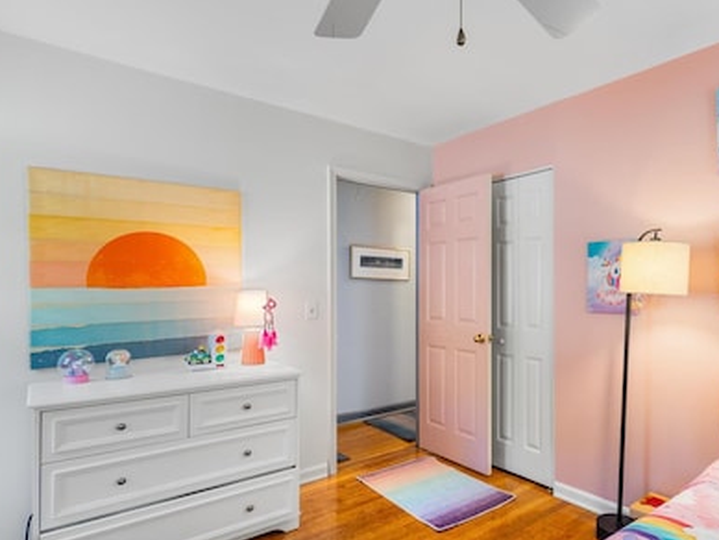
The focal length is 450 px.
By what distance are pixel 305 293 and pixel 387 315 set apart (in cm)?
169

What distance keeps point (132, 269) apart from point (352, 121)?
167 cm

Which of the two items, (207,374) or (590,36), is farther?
(207,374)

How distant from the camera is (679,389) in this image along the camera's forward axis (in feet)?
6.52

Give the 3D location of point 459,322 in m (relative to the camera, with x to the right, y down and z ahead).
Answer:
(0.76, 0.39, 3.21)

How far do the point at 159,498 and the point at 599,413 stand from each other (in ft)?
7.41

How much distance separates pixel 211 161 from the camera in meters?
2.89

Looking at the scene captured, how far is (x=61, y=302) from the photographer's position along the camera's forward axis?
2.50m

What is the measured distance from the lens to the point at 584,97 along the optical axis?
2514mm

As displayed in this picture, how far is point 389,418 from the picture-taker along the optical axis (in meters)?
4.42

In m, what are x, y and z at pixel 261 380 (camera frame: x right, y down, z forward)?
(-0.46, 0.57, 2.42)

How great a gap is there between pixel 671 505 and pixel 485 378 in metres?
1.64

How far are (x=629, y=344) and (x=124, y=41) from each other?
2923mm

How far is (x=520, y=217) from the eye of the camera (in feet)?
9.80

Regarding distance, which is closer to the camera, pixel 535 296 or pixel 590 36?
pixel 590 36

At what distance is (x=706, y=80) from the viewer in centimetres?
194

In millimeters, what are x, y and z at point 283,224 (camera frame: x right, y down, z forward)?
(-436, -278, 3092)

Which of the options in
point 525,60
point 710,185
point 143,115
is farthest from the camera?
point 143,115

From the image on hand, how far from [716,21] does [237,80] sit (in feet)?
7.98

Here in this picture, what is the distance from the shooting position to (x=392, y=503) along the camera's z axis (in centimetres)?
266

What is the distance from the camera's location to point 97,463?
6.86ft

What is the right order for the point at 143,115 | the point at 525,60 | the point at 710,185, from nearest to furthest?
1. the point at 710,185
2. the point at 525,60
3. the point at 143,115
